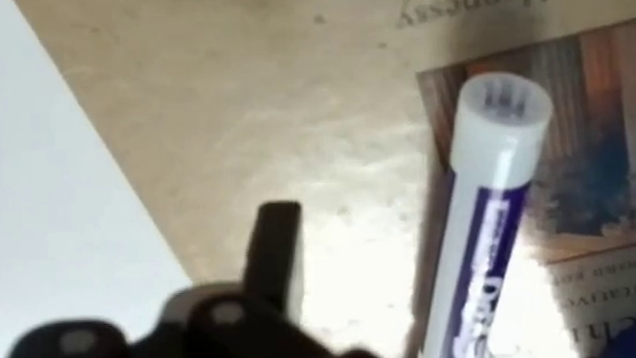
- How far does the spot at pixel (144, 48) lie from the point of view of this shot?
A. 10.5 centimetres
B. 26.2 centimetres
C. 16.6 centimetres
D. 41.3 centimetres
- C. 16.6 centimetres
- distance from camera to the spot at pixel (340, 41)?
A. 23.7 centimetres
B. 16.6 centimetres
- B. 16.6 centimetres
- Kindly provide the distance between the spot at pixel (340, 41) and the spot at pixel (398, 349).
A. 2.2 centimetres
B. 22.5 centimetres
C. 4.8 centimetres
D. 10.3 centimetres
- D. 10.3 centimetres
